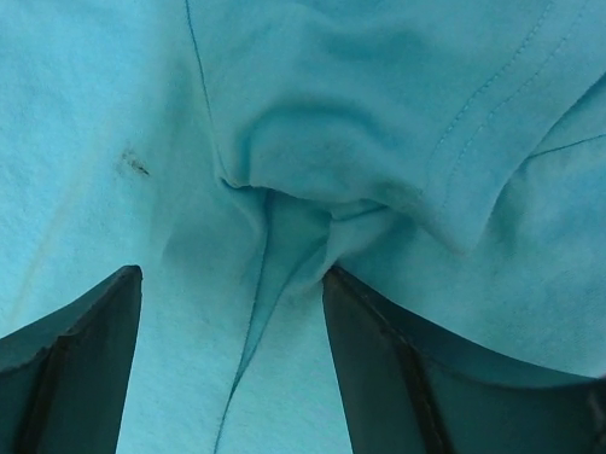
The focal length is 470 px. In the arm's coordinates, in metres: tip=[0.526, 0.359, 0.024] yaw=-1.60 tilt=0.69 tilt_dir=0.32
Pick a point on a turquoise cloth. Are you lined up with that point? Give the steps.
Turquoise cloth: at (291, 231)
Where the gripper would land, going straight down: (235, 268)
Gap right in the image: about 0.018 m
Gap up in the image: about 0.015 m
Image right, in the arm's axes = (cos(yaw), sin(yaw)) = (cos(-1.60), sin(-1.60)) = (-0.029, -1.000)
Image up, in the arm's axes = (-sin(yaw), cos(yaw)) = (1.000, -0.029)
Move = gap right * image right + gap up * image up = 0.018 * (-0.029, -1.000) + 0.015 * (1.000, -0.029) = (0.014, -0.018) m
Target = tip + move = (0.526, 0.359) + (0.014, -0.018) = (0.540, 0.341) m
Distance to move = sqrt(0.014^2 + (-0.018)^2) = 0.023 m
Lined up (within 0.02 m)? 0.023 >= 0.02, so no
